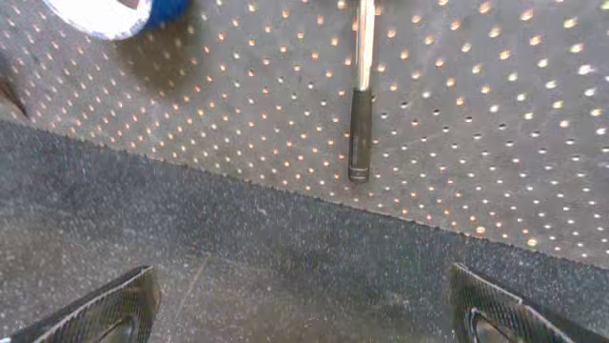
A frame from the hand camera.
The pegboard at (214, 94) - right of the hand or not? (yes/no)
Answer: No.
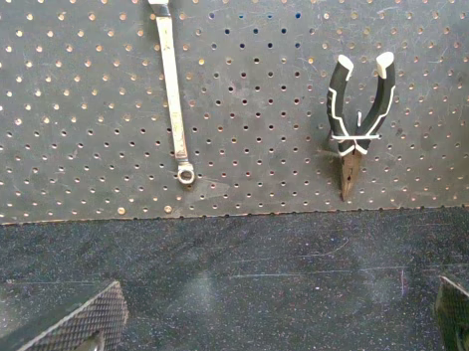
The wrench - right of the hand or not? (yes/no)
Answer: No.
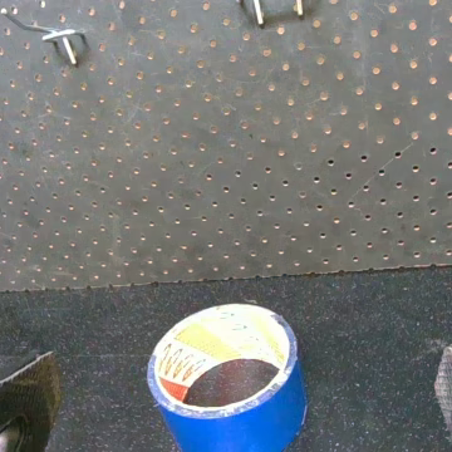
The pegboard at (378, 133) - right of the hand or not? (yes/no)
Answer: Yes.
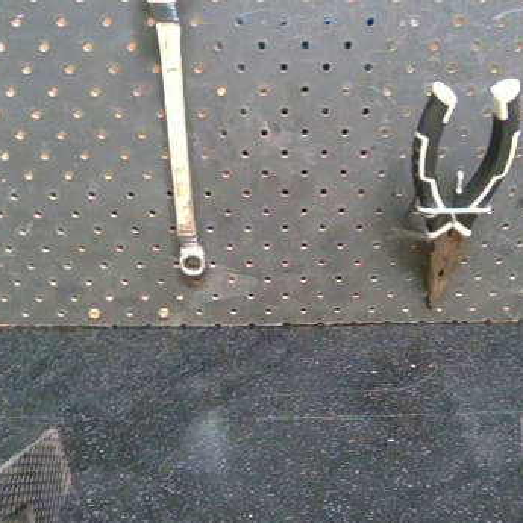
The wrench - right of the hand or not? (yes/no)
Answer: No.
